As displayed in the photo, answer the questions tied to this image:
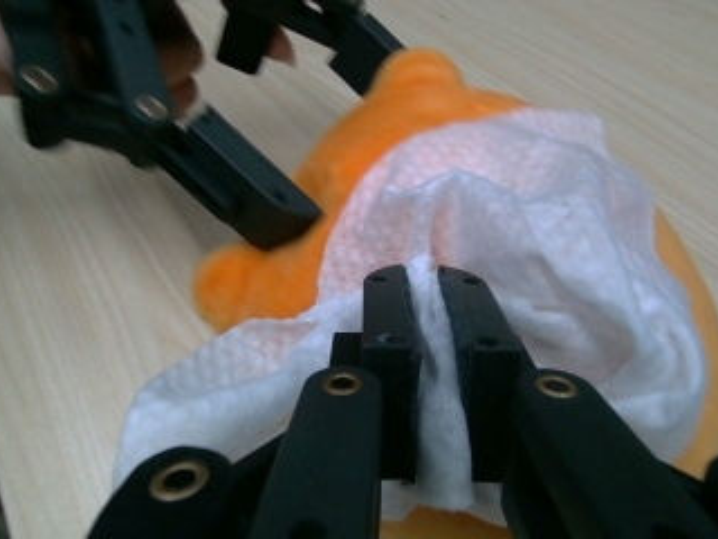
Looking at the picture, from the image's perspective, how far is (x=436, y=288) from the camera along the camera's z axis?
98mm

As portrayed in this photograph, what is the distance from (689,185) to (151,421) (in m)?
0.272

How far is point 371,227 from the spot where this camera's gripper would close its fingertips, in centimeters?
2.3

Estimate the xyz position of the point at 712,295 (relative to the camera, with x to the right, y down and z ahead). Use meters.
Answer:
(0.154, 0.011, 0.207)

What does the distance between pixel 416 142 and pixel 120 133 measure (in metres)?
0.075

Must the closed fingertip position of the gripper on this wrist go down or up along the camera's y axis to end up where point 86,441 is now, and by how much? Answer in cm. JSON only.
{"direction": "down", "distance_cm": 5.5}

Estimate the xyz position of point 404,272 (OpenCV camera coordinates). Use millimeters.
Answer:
(10, 1, 102)

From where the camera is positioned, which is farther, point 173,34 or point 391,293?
point 173,34

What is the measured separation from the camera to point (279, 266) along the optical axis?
0.127 meters

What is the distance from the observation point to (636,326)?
9.4 cm

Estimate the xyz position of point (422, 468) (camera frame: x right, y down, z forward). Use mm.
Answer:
(10, 32, 78)

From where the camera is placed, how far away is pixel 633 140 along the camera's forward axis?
271mm

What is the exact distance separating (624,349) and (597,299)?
0.039ft

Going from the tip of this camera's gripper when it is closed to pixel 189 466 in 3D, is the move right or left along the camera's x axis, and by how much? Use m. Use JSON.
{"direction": "left", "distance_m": 0.032}

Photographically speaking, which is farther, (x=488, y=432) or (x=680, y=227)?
(x=680, y=227)

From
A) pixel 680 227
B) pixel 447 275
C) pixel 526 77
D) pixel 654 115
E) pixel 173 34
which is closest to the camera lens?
pixel 447 275

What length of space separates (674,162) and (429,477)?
25.9 cm

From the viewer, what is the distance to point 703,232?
0.751 ft

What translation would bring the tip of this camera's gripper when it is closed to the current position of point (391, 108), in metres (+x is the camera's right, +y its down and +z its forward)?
(-0.001, -0.060, 0.045)

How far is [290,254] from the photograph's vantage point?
12.4 cm

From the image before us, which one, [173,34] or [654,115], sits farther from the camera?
[654,115]

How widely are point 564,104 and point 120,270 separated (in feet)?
0.870

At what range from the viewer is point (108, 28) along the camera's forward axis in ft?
0.395

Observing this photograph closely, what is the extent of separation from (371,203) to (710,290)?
17.3 cm

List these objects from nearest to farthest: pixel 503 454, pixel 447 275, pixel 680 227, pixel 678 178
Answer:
pixel 503 454
pixel 447 275
pixel 680 227
pixel 678 178

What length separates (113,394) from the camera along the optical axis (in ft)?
0.626

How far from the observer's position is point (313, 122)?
0.947 ft
